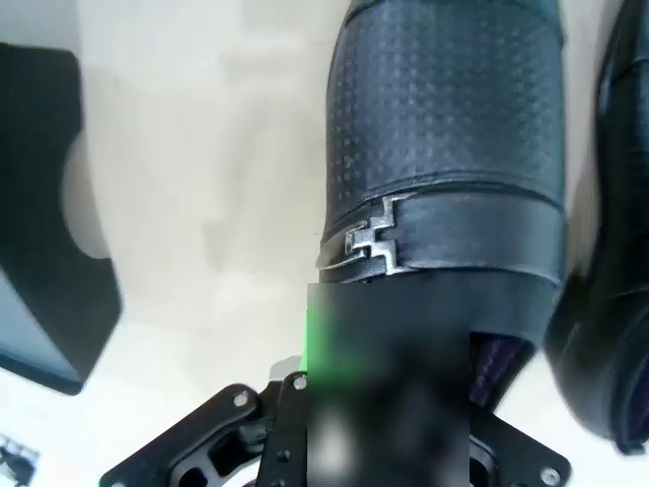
Input: Judging by depth only, is the spot at pixel (104, 279) nearer to the viewer than the spot at pixel (378, 429)?
Options: Yes | No
Output: No
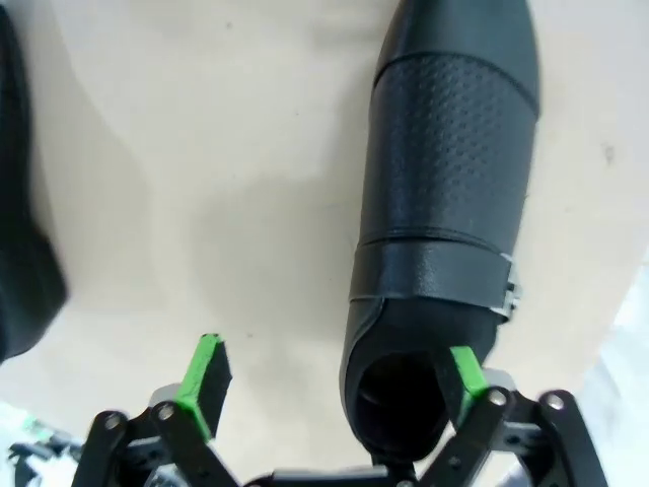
Input: Judging by depth only, is the spot at pixel (497, 131) nearer to the viewer than the spot at pixel (287, 391)?
Options: No | Yes
Output: Yes
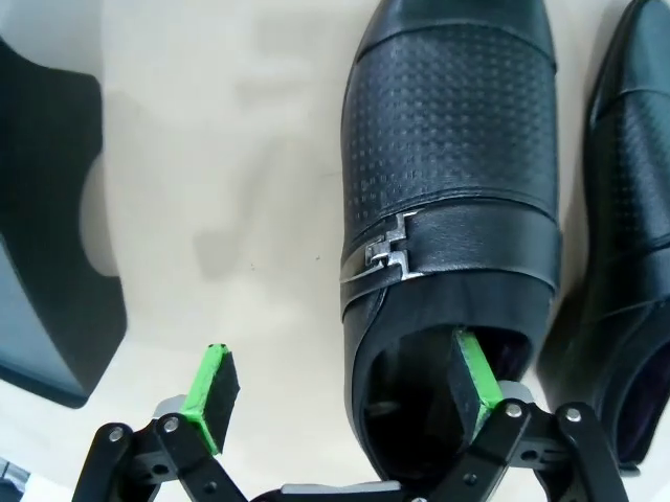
Input: Judging by depth only, is the spot at pixel (484, 16) nearer to the viewer than the spot at pixel (165, 435)?
Options: Yes | No
Output: No
